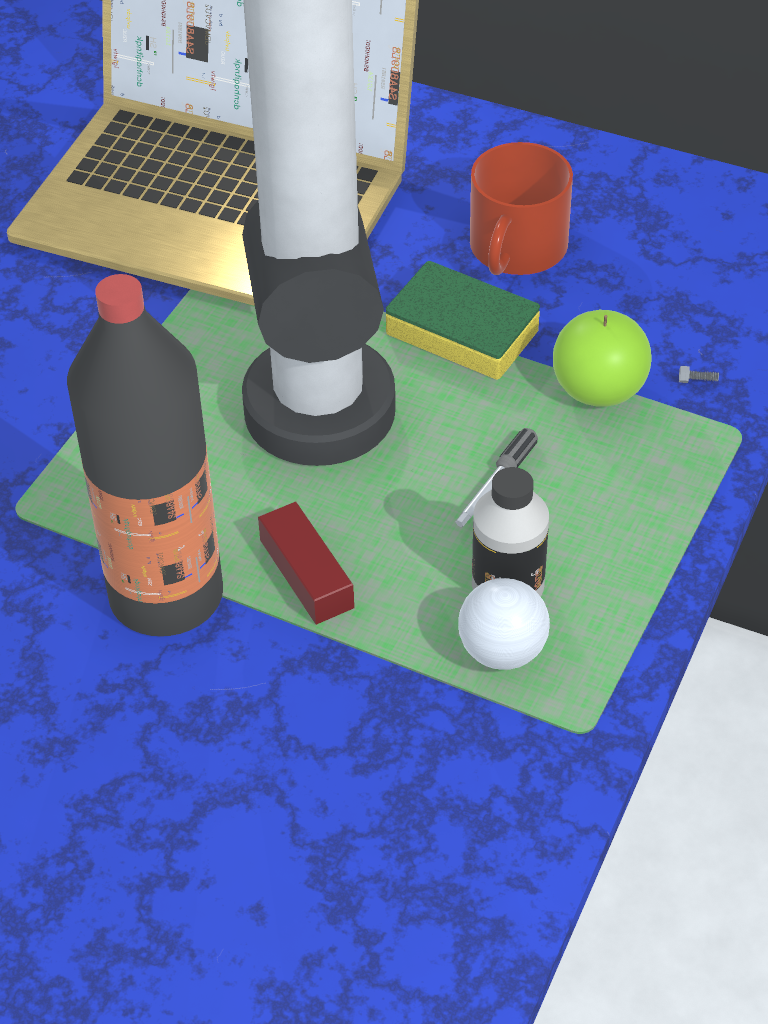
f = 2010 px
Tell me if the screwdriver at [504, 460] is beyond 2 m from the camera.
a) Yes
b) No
b
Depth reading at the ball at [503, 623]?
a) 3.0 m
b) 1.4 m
b
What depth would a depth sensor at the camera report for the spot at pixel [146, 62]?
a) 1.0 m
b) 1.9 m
b
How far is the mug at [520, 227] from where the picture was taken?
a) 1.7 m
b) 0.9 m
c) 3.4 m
a
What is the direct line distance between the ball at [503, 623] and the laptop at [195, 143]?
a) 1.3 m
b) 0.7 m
b
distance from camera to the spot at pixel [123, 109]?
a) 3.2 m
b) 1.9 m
b
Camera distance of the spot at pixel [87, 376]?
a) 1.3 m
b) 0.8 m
a
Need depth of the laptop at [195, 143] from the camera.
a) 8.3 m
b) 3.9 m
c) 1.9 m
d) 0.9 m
c
